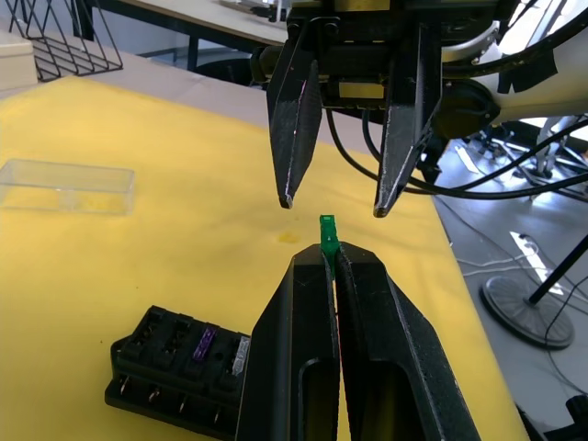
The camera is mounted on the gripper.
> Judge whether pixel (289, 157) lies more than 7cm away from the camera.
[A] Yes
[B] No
A
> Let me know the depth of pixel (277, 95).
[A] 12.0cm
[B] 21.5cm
A
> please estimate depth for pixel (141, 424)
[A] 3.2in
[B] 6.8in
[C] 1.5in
B
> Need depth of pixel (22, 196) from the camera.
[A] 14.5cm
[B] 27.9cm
B
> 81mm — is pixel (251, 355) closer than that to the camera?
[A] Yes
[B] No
A
